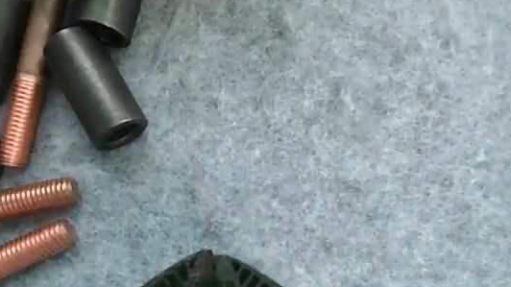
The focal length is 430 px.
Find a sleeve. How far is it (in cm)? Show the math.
Pixel: (96, 85)
Edges: (62, 29), (126, 143)
Size in the image = sqrt((126 - 62)^2 + (143 - 29)^2) = 131 px
Physical size ≈ 4.0 cm
Depth = focal length * physical size / size in the image = 430 * 4.0 / 131 = 13.1 cm
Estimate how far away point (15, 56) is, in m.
0.141
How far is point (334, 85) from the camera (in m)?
0.143
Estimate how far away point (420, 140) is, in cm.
14.0
